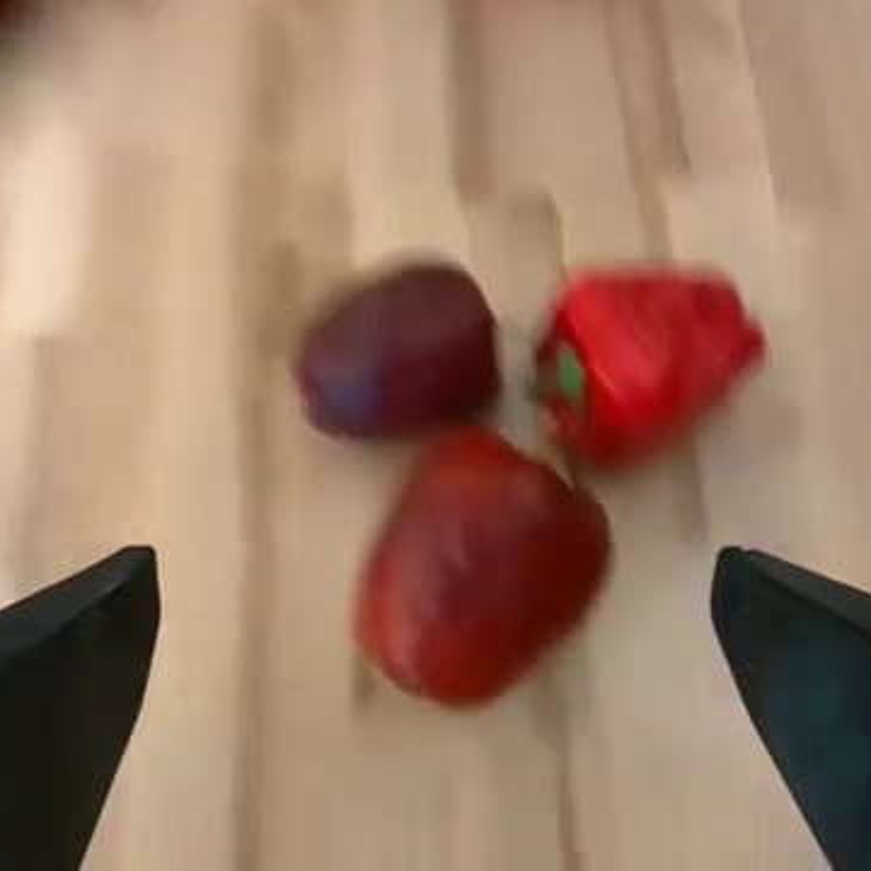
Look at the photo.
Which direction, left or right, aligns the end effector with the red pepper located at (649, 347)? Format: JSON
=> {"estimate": "right"}
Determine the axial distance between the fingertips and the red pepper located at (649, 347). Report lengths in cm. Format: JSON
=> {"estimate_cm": 14.6}
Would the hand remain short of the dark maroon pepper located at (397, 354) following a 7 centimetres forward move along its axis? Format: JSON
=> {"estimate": true}
